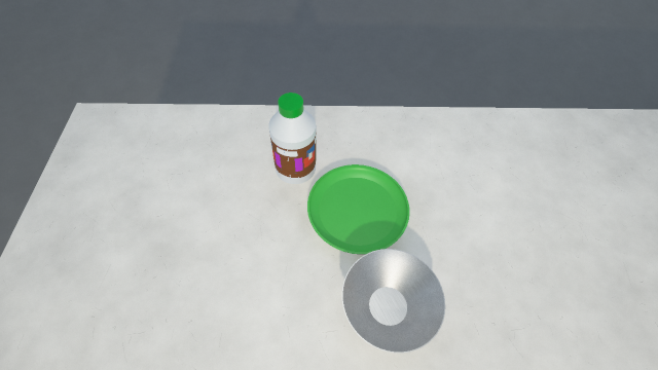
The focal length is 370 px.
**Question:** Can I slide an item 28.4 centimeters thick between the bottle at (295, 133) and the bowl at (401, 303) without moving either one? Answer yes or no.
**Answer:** no

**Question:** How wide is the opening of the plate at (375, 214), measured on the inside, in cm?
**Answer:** 13.3 centimeters

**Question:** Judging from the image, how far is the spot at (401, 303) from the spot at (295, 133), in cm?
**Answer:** 24.1 centimeters

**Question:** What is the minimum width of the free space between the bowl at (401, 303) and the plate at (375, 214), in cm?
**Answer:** 2.1 centimeters

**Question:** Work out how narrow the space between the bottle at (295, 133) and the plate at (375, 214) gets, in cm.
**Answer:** 1.5 centimeters

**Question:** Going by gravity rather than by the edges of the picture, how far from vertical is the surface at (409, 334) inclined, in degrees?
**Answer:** 45°

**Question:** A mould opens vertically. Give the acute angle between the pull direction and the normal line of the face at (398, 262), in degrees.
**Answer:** 47°

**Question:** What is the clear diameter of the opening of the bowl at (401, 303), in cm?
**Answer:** 11.2 centimeters

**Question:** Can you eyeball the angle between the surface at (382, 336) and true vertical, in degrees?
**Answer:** 45°

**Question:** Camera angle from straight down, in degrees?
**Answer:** 33°

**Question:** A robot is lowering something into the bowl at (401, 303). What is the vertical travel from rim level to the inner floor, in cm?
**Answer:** 3.5 centimeters

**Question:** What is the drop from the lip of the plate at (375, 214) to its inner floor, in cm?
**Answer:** 1.0 centimeters

